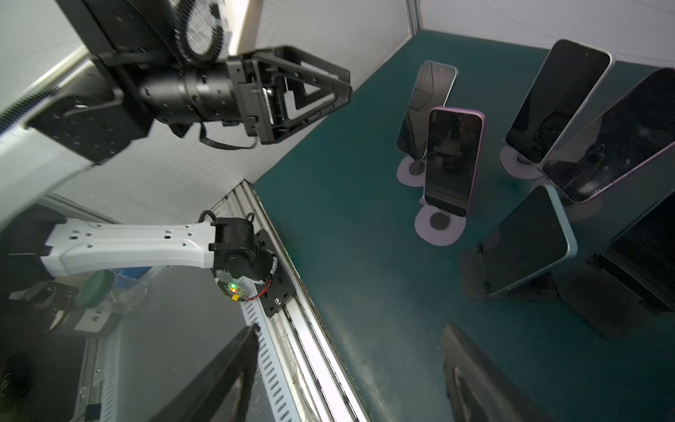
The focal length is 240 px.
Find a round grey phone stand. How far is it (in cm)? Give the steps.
Location: (516, 166)
Opposite edges: (500, 152), (532, 178)
Size in pixels = √((532 - 500)² + (178 - 152)²) = 41 px
Real size ≈ 7.0 cm
Distance = focal length × real size / size in pixels = 240 × 7.0 / 41 = 41.0 cm
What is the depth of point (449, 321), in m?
0.350
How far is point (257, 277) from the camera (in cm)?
47.3
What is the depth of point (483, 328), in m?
0.330
